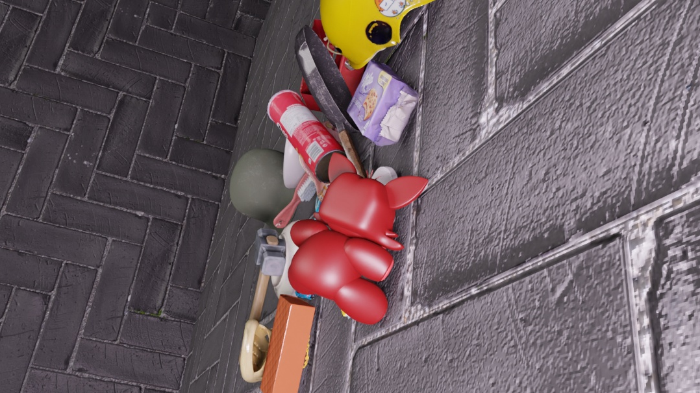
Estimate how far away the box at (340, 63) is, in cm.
119.1
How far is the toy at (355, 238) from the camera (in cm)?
78.1
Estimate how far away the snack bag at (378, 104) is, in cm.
91.0
